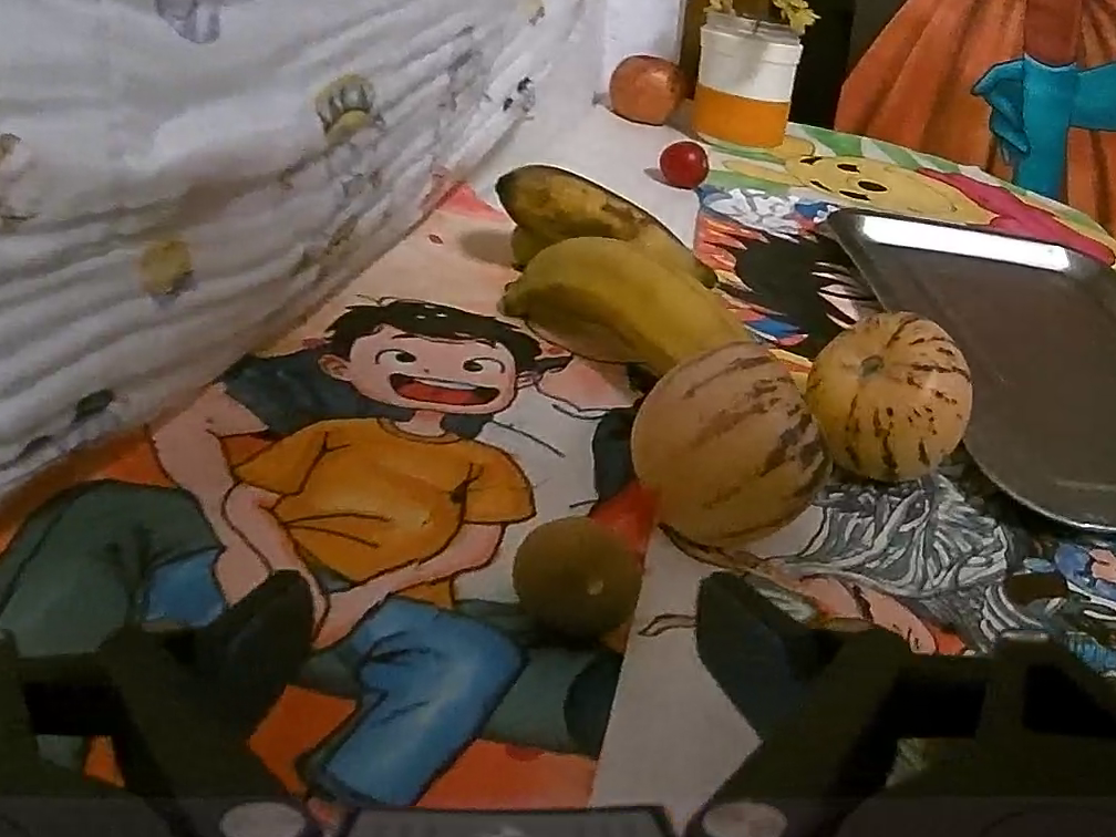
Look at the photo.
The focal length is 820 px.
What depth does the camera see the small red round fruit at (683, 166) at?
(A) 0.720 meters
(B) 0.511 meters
B
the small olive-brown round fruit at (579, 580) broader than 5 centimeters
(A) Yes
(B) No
B
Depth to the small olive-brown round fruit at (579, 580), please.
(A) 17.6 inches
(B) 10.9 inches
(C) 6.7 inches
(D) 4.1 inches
C
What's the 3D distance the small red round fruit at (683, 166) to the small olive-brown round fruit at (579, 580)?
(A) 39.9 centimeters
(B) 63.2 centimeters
A
